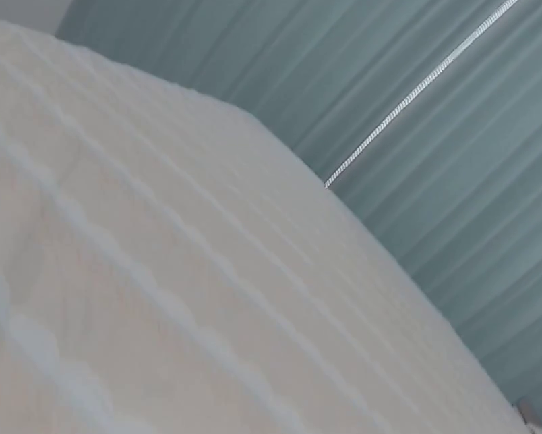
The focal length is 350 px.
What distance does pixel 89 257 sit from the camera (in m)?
0.16

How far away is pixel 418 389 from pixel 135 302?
34.9cm

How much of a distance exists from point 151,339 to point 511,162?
1.46 metres

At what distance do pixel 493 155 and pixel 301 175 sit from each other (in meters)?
0.84

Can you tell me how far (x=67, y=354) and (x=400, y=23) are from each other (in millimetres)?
1513

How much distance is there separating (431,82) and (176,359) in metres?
1.42

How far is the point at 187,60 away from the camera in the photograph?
1.52 meters

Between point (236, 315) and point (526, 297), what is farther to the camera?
point (526, 297)

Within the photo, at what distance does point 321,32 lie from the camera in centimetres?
135.8

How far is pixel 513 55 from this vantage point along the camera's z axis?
46.08 inches

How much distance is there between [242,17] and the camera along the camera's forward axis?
143.5cm

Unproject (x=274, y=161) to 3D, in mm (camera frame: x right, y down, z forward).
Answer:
(7, -119, 769)

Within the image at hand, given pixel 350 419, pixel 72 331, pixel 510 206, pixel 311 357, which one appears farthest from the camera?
pixel 510 206

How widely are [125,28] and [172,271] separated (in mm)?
1799

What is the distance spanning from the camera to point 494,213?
4.109 ft

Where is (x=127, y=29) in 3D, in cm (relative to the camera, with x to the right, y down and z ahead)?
(-64.9, -92.9, 158.4)

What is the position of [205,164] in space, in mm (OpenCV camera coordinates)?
(-75, -63, 413)

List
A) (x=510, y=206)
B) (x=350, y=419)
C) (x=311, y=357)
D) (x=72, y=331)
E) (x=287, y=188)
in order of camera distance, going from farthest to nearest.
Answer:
1. (x=510, y=206)
2. (x=287, y=188)
3. (x=311, y=357)
4. (x=350, y=419)
5. (x=72, y=331)

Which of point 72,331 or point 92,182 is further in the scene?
point 92,182

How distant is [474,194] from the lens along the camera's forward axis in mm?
1269

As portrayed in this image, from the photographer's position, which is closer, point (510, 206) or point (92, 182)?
point (92, 182)

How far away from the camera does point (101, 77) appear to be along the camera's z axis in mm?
422

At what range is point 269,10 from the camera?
4.592ft
